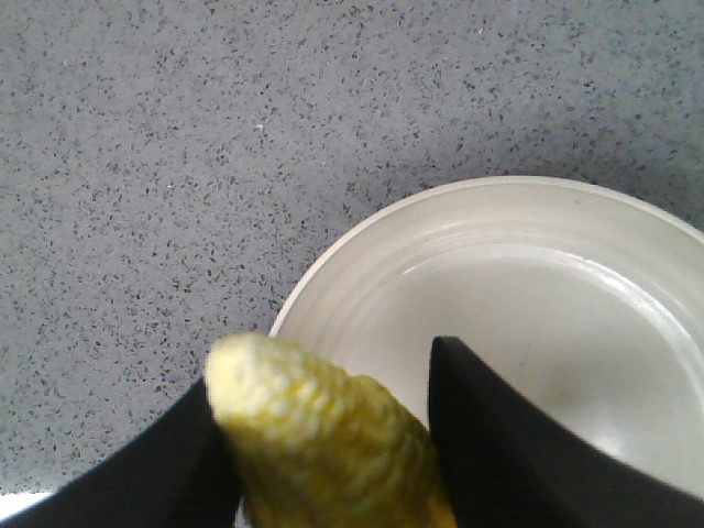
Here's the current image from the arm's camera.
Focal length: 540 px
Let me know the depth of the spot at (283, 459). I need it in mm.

Roughly 91 mm.

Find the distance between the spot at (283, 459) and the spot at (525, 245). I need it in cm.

15.0 cm

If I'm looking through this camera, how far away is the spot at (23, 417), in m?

0.275 m from the camera.

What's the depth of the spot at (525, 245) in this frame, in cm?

Depth: 21.3 cm.

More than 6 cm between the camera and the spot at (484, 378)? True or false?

True

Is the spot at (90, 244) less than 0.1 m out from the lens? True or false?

False

